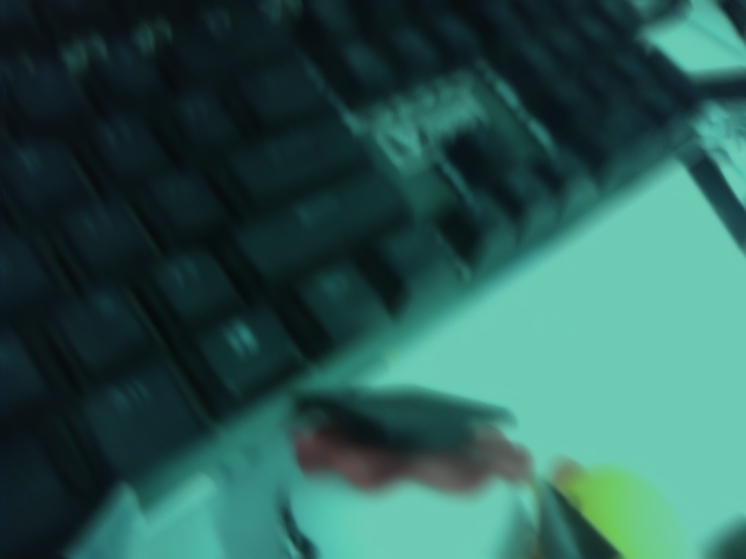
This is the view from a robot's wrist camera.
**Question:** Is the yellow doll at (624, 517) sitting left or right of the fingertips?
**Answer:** right

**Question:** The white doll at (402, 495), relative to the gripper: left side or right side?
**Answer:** right

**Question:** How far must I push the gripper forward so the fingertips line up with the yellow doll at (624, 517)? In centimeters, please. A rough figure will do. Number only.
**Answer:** 1

